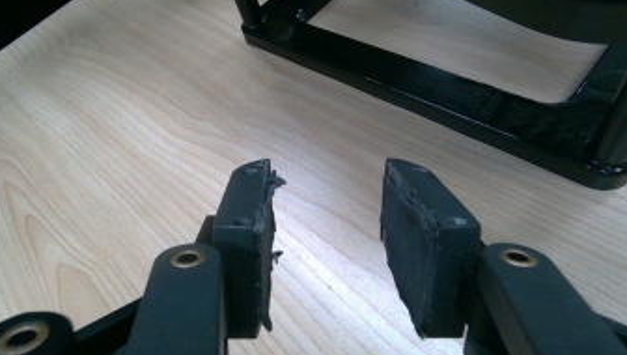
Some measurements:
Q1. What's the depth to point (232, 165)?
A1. 10.0 inches

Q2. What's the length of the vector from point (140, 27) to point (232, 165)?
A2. 8.6 inches

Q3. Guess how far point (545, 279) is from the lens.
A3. 2.6 inches

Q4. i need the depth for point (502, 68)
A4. 9.7 inches

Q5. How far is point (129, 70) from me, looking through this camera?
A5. 13.5 inches

